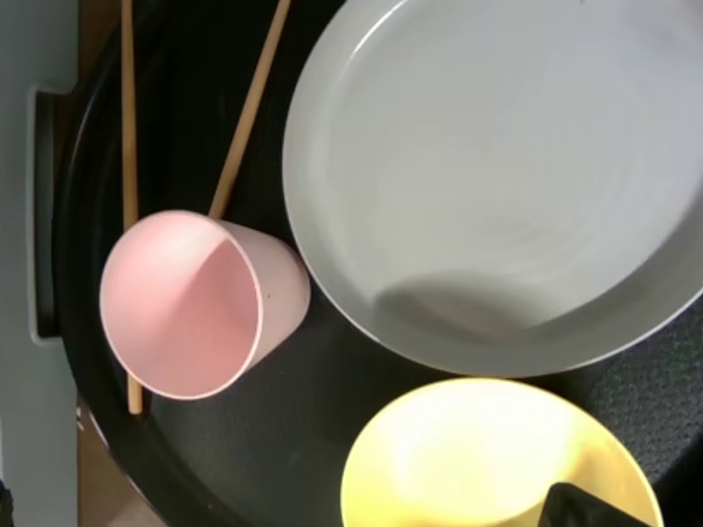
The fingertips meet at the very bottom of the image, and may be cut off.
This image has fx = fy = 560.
Q1. Checking alignment with the yellow bowl at [460, 454]: does the arm go left or right?
A. right B. left
A1. A

Q2. How much reach is still needed along the approach axis to get level with the yellow bowl at [460, 454]?
A. 14.1 cm B. 7.3 cm
A2. A

